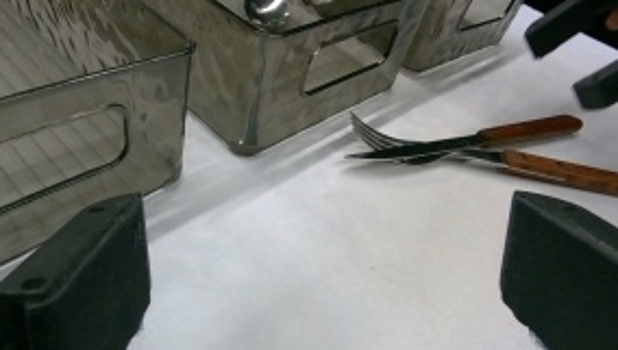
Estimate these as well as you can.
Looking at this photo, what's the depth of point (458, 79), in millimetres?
391 mm
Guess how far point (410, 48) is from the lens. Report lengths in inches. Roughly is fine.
14 in
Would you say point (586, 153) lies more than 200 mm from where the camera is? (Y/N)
Y
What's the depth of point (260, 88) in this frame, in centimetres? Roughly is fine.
23 cm
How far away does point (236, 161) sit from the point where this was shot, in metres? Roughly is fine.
0.26 m
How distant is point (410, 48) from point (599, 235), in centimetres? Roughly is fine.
30 cm
